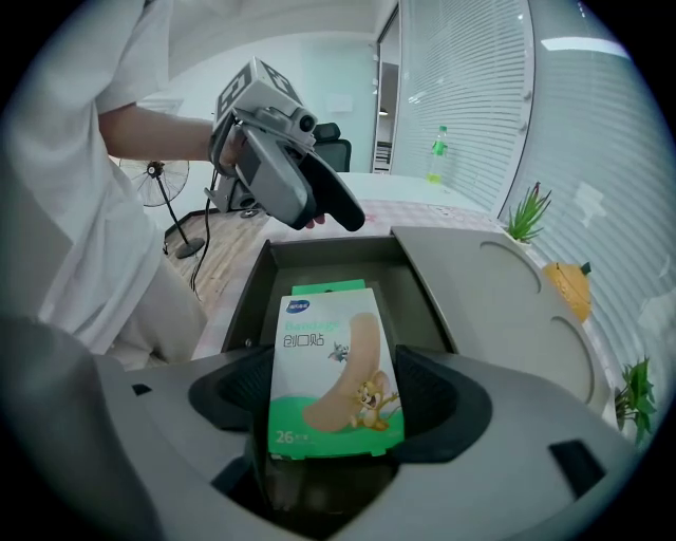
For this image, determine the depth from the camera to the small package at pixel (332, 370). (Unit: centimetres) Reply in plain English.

From the lens, the small package at pixel (332, 370) is about 8.8 centimetres away.

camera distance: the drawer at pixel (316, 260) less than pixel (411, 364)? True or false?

False

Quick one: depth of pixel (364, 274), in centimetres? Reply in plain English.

Relative to the camera, pixel (364, 274) sits at a depth of 16.7 centimetres.

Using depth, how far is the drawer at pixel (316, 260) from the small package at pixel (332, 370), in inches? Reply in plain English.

The real-world distance between the drawer at pixel (316, 260) and the small package at pixel (332, 370) is approximately 4.4 inches.

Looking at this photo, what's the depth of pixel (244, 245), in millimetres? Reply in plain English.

From where the picture was taken, pixel (244, 245) is about 1634 millimetres away.

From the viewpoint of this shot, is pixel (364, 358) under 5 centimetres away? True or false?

False

